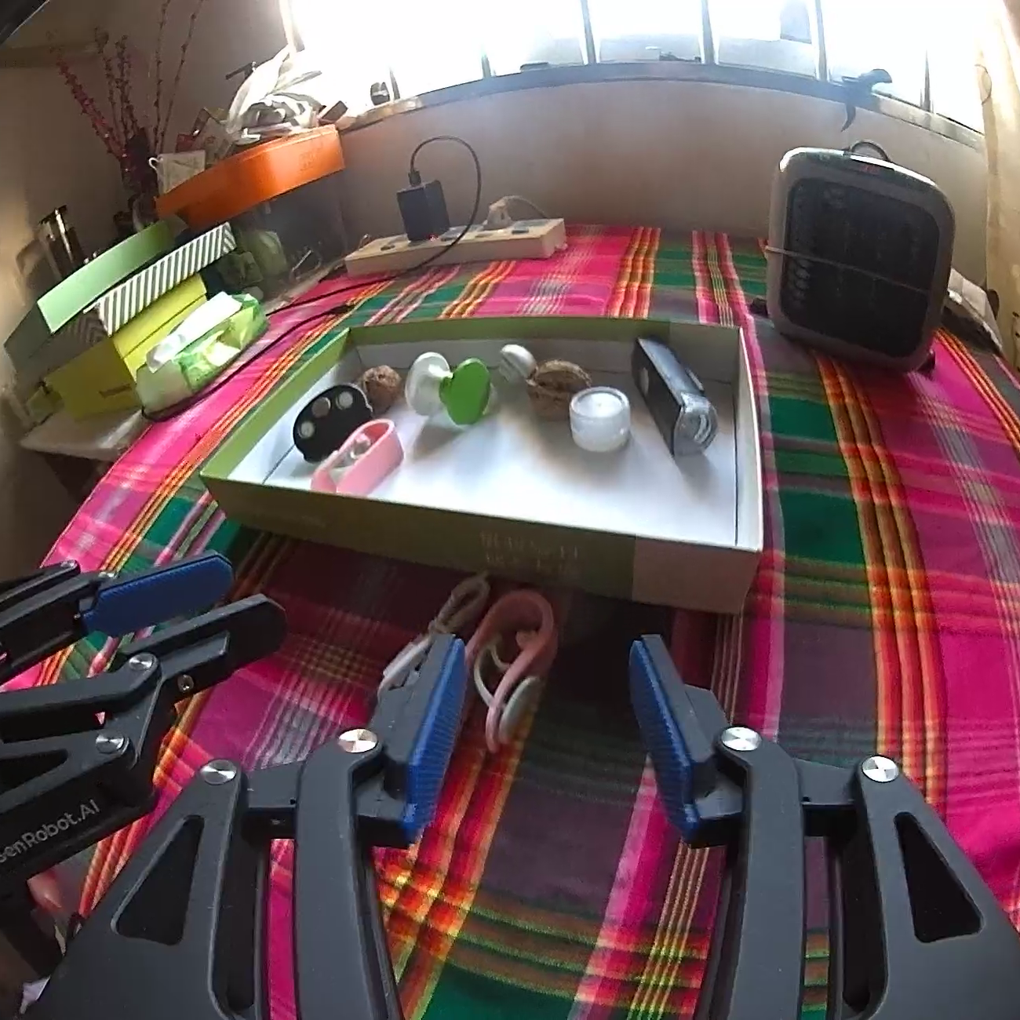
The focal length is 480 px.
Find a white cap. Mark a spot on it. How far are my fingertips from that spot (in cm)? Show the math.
Where the fingertips would meet: at (548, 657), depth ≈ 12.9 cm
White cap: at (601, 409), depth ≈ 20.6 cm
Forward = object depth - fingertip depth = 20.6 - 12.9 = 7.7 cm
Right of the fingertips ≈ 2.4 cm
Down from the fingertips ≈ -8.7 cm
Distance = sqrt(forward^2 + right^2 + down^2) = sqrt(7.7^2 + 2.4^2 + (-8.7)^2) = 11.9 cm
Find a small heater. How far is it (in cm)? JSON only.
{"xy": [862, 231], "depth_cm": 18.8}
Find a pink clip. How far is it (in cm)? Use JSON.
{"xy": [370, 451], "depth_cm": 20.6}
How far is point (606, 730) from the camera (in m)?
0.135
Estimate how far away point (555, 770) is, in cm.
12.8
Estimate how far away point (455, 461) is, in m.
0.221
